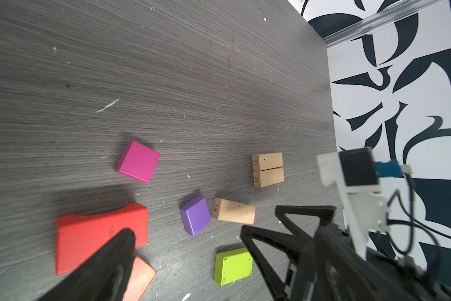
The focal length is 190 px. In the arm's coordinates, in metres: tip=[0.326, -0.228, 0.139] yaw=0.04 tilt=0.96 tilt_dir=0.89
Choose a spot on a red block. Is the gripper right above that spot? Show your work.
Red block: at (83, 232)
Spot straight below the gripper: (145, 212)
Gap right in the picture ≈ -0.043 m
Gap up in the picture ≈ -0.007 m
Picture right, in the arm's axes = (cos(yaw), sin(yaw)) = (cos(0.04), sin(0.04)) = (0.999, 0.040)
Picture up, in the arm's axes = (-sin(yaw), cos(yaw)) = (-0.040, 0.999)
Move = gap right × picture right + gap up × picture up = -0.043 × (0.999, 0.040) + (-0.007) × (-0.040, 0.999) = (-0.043, -0.009) m
Target = tip + move = (0.326, -0.228) + (-0.043, -0.009) = (0.283, -0.237) m
Length of the move = √((-0.043)² + (-0.009)²) = 0.044 m
Lined up (within 0.02 m)? 0.044 ≥ 0.02, so no
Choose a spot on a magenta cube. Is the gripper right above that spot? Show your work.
Magenta cube: at (138, 160)
Spot straight below the gripper: (145, 212)
Gap right in the picture ≈ -0.004 m
Gap up in the picture ≈ 0.043 m
Picture right, in the arm's axes = (cos(yaw), sin(yaw)) = (cos(0.04), sin(0.04)) = (0.999, 0.040)
Picture up, in the arm's axes = (-sin(yaw), cos(yaw)) = (-0.040, 0.999)
Move = gap right × picture right + gap up × picture up = -0.004 × (0.999, 0.040) + 0.043 × (-0.040, 0.999) = (-0.006, 0.043) m
Target = tip + move = (0.326, -0.228) + (-0.006, 0.043) = (0.320, -0.185) m
Length of the move = √((-0.006)² + 0.043²) = 0.043 m
Lined up (within 0.02 m)? 0.043 ≥ 0.02, so no
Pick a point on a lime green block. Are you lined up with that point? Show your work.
Lime green block: at (234, 261)
Spot straight below the gripper: (145, 212)
Gap right in the picture ≈ 0.130 m
Gap up in the picture ≈ -0.077 m
Picture right, in the arm's axes = (cos(yaw), sin(yaw)) = (cos(0.04), sin(0.04)) = (0.999, 0.040)
Picture up, in the arm's axes = (-sin(yaw), cos(yaw)) = (-0.040, 0.999)
Move = gap right × picture right + gap up × picture up = 0.130 × (0.999, 0.040) + (-0.077) × (-0.040, 0.999) = (0.133, -0.072) m
Target = tip + move = (0.326, -0.228) + (0.133, -0.072) = (0.459, -0.300) m
Length of the move = √(0.133² + (-0.072)²) = 0.151 m
Lined up (within 0.02 m)? 0.151 ≥ 0.02, so no
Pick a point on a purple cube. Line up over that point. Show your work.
Purple cube: at (196, 217)
Spot straight below the gripper: (145, 212)
Gap right in the picture ≈ 0.064 m
Gap up in the picture ≈ -0.016 m
Picture right, in the arm's axes = (cos(yaw), sin(yaw)) = (cos(0.04), sin(0.04)) = (0.999, 0.040)
Picture up, in the arm's axes = (-sin(yaw), cos(yaw)) = (-0.040, 0.999)
Move = gap right × picture right + gap up × picture up = 0.064 × (0.999, 0.040) + (-0.016) × (-0.040, 0.999) = (0.065, -0.013) m
Target = tip + move = (0.326, -0.228) + (0.065, -0.013) = (0.391, -0.241) m
Length of the move = √(0.065² + (-0.013)²) = 0.066 m
Lined up before moving (within 0.02 m)? 0.066 ≥ 0.02, so no
